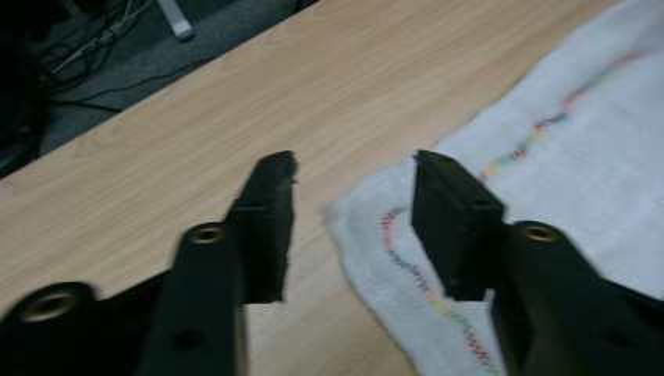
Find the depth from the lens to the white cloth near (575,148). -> 18.8 centimeters.
